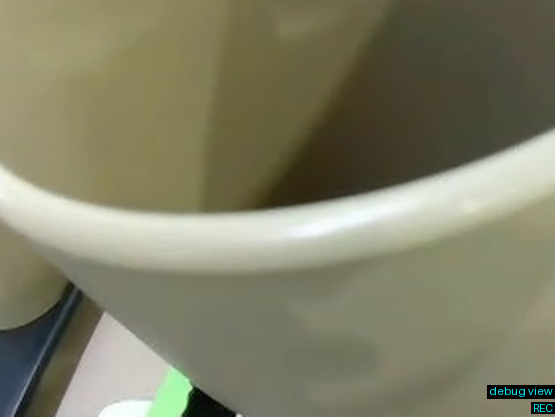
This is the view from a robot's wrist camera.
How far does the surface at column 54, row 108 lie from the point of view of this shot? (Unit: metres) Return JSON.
{"answer_m": 0.084}
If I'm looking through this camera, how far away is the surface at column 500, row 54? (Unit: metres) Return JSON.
{"answer_m": 0.109}
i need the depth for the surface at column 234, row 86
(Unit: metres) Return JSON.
{"answer_m": 0.113}
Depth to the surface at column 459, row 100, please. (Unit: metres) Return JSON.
{"answer_m": 0.121}
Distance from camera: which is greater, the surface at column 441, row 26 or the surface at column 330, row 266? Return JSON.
{"answer": "surface at column 441, row 26"}
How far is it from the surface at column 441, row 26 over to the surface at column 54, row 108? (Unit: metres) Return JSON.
{"answer_m": 0.062}
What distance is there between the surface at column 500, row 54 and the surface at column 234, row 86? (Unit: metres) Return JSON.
{"answer_m": 0.043}
